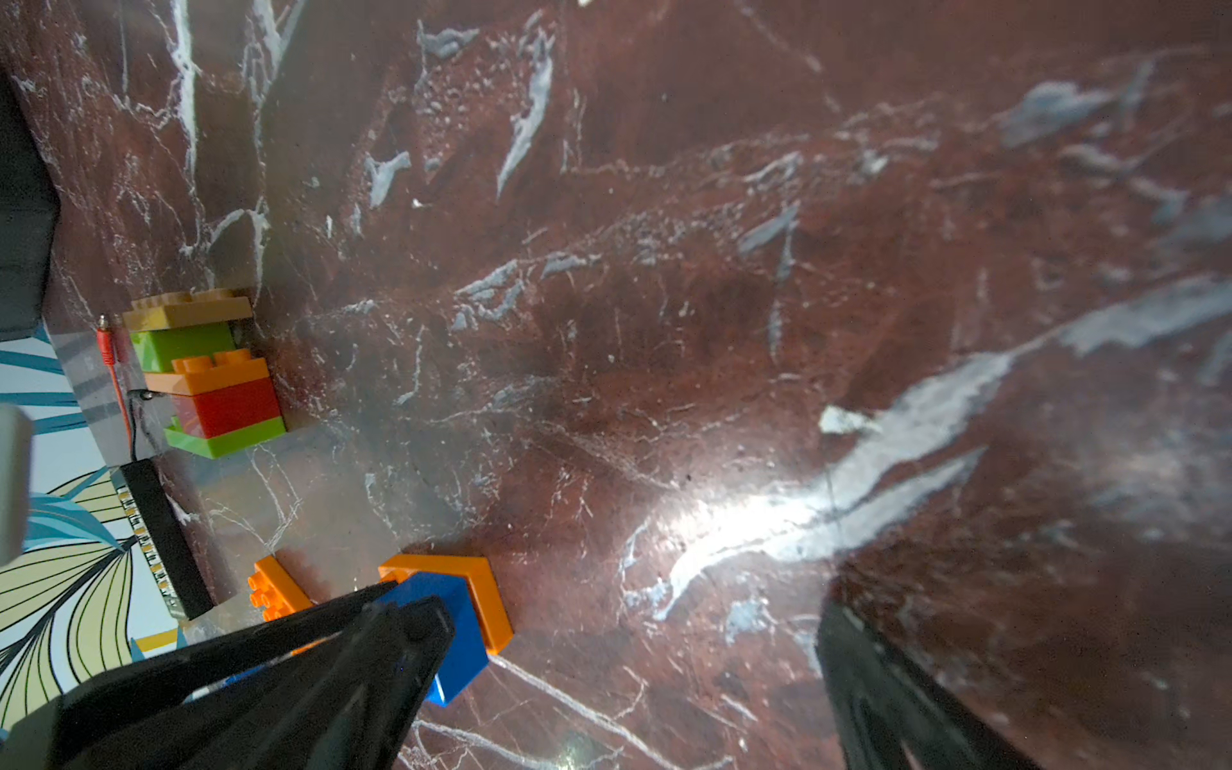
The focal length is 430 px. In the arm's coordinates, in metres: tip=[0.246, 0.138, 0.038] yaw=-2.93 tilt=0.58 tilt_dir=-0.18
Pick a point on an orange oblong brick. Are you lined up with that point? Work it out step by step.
Orange oblong brick: pixel (472, 568)
Spot straight below the gripper: (665, 548)
Gap right in the image ≈ -0.075 m
Gap up in the image ≈ -0.032 m
Image right, in the arm's axes = (cos(yaw), sin(yaw)) = (cos(-2.93), sin(-2.93)) = (-0.978, -0.210)
Image up, in the arm's axes = (-sin(yaw), cos(yaw)) = (0.210, -0.978)
Move = gap right × image right + gap up × image up = -0.075 × (-0.978, -0.210) + (-0.032) × (0.210, -0.978) = (0.067, 0.047) m
New position = tip + move = (0.246, 0.138) + (0.067, 0.047) = (0.313, 0.185) m
Length of the move = √(0.067² + 0.047²) = 0.082 m
Lined up (within 0.02 m)? 0.082 ≥ 0.02, so no
